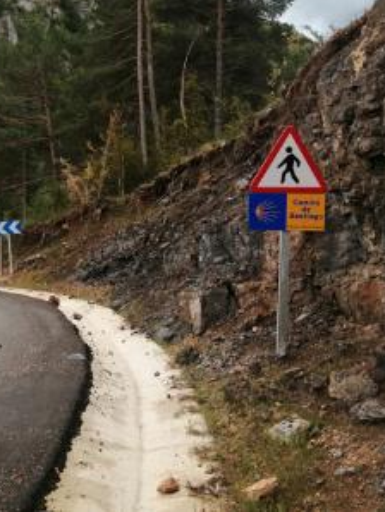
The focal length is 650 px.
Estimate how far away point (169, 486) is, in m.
4.816
